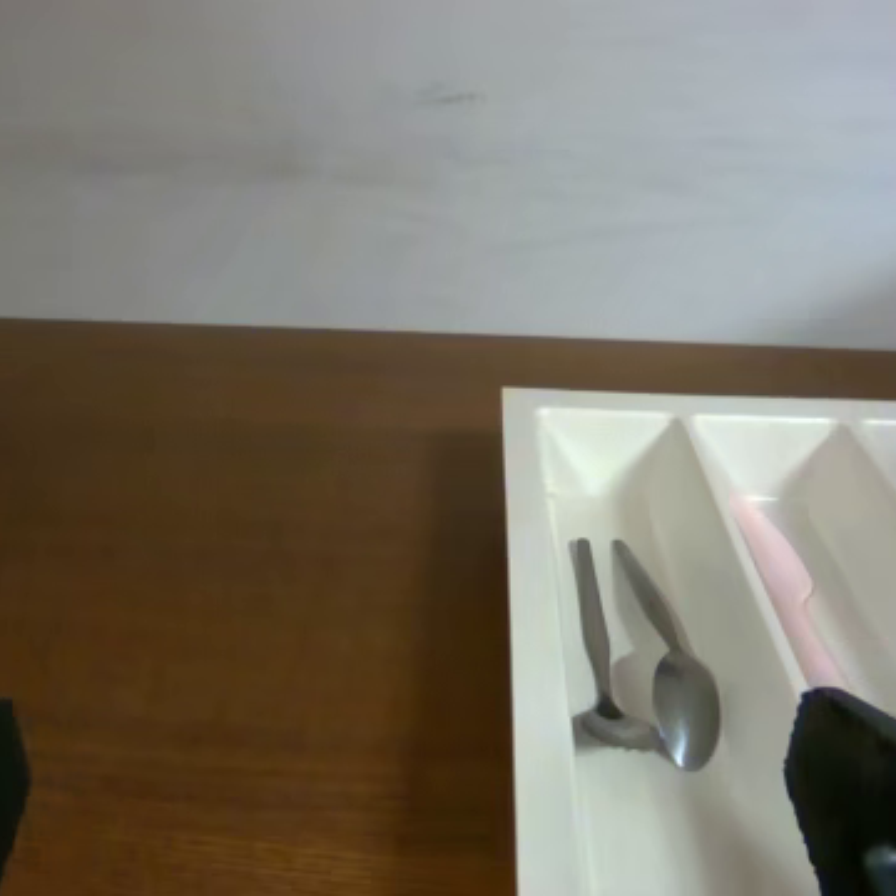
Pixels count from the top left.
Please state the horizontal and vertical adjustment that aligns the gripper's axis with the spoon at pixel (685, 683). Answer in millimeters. right: 103 mm and down: 141 mm
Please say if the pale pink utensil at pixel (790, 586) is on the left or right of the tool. right
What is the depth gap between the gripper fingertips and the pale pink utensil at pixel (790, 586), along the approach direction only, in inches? 9 in
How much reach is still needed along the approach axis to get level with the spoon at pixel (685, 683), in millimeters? 165 mm
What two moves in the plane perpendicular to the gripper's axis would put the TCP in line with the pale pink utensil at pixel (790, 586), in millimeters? right: 173 mm and down: 147 mm
